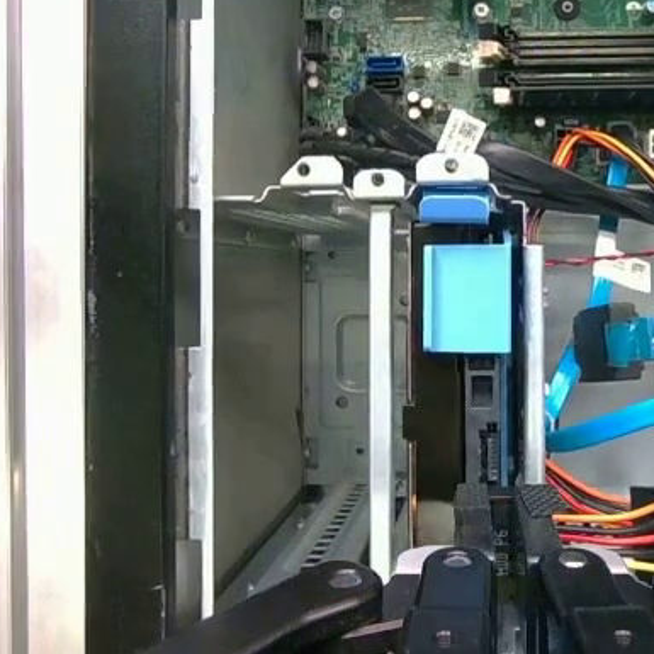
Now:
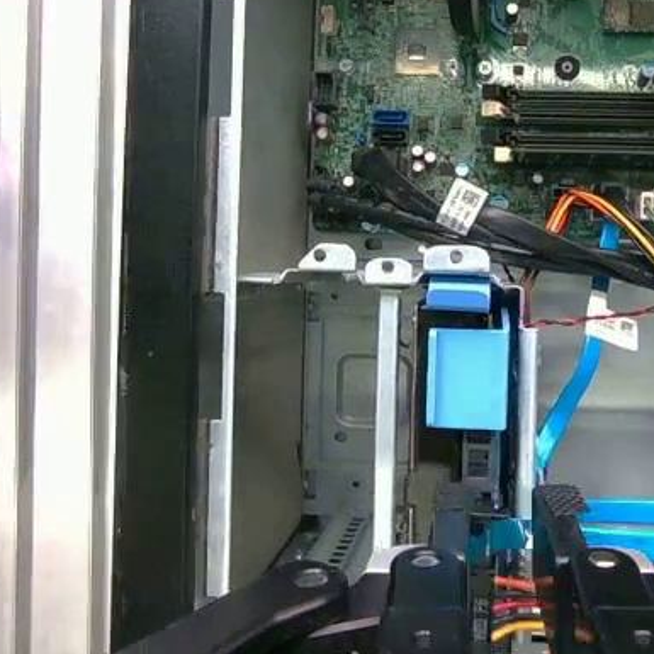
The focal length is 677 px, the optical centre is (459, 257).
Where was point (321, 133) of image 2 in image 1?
[312, 82]
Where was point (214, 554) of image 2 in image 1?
[196, 493]
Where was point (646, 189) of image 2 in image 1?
out of view
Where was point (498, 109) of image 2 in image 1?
[496, 49]
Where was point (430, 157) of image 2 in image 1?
[427, 103]
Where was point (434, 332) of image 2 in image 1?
[429, 248]
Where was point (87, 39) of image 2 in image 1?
[69, 0]
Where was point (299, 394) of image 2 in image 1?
[298, 358]
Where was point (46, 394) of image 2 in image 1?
[37, 368]
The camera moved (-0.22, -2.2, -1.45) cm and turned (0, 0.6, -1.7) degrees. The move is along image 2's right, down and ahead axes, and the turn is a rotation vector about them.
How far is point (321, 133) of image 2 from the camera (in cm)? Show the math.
Match in image 1: (312, 82)
Lens distortion: small
With the camera's turn undone = (312, 82) rotated by (0, -0.6, 1.7) degrees = (310, 77)
Shift in y = 77 - 133 = -56 px
Pixels from centre = 77 - 257 = -180 px
Depth = (focal length × move down - pixels from centre × move ahead) / shift = (677 × (-2.2) - (-180) × (-1.45)) / (-56) = (-1489.4 - 261) / (-56) = -1750.4 / (-56) = 31.3 cm
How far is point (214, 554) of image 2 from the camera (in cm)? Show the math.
Match in image 1: (196, 493)
Lens distortion: small
With the camera's turn undone = (196, 493) rotated by (0, -0.6, 1.7) degrees = (181, 486)
Shift in y = 486 - 554 = -68 px
Pixels from centre = 486 - 257 = 229 px
Depth = (focal length × move down - pixels from centre × move ahead) / shift = (677 × (-2.2) - 229 × (-1.45)) / (-68) = (-1489.4 - (-332.05)) / (-68) = -1157.35 / (-68) = 17.0 cm
